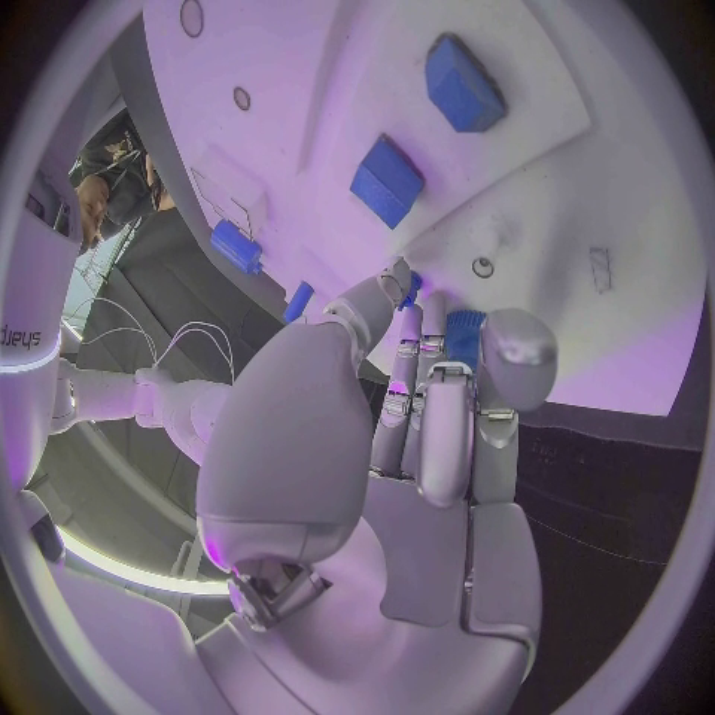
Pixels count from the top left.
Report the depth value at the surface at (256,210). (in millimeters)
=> That's 133 millimeters.
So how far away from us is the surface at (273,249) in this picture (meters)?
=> Depth: 0.203 meters.
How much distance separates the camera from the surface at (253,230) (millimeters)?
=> The depth is 150 millimeters.
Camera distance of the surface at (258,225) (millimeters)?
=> Estimated at 153 millimeters.
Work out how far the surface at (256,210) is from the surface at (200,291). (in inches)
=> Estimated: 53.1 inches.
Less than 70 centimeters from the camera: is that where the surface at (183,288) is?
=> No.
